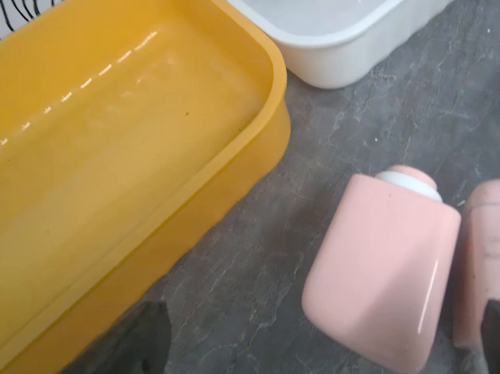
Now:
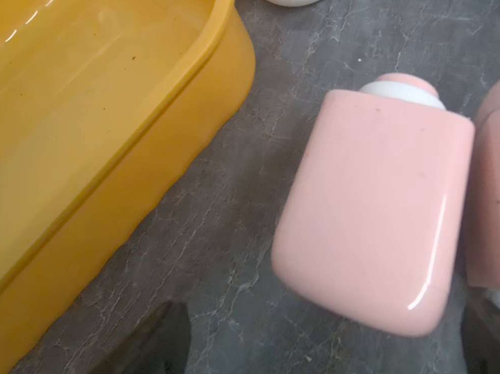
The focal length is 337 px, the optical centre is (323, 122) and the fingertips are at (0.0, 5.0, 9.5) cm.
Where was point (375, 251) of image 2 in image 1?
[381, 304]
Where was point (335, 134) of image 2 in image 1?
[356, 210]
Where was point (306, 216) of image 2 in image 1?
[329, 273]
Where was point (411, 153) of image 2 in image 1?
[412, 232]
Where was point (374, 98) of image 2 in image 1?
[388, 185]
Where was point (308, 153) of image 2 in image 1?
[334, 223]
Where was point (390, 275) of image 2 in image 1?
[391, 324]
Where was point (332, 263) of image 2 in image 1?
[348, 310]
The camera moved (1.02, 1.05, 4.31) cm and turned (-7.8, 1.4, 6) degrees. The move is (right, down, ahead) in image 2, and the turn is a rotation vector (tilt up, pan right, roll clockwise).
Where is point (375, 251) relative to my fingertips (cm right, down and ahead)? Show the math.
Match in image 1: (381, 304)
Lens distortion: small, but non-square pixels can throw off triangulation
Depth ≈ 9.6 cm
Right of the camera ≈ 1.5 cm
Down from the camera ≈ 3.4 cm
Offset = (right, down, depth) - fingertips = (1.5, 3.4, 9.6) - (0.0, 5.0, 9.5) = (1.5, -1.6, 0.1) cm
Between the fingers? maybe
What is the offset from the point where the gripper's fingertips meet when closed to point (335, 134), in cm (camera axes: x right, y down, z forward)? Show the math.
Match in image 1: (356, 210)
Lens distortion: small, but non-square pixels can throw off triangulation
Depth ≈ 11.2 cm
Right of the camera = (x - centre x) * depth / focal length = (335 - 323) * 11.2 / 337 = 0.4 cm
Down from the camera = (y - centre y) * depth / focal length = (134 - 122) * 11.2 / 337 = 0.4 cm
Offset = (right, down, depth) - fingertips = (0.4, 0.4, 11.2) - (0.0, 5.0, 9.5) = (0.4, -4.6, 1.7) cm
Between the fingers? no
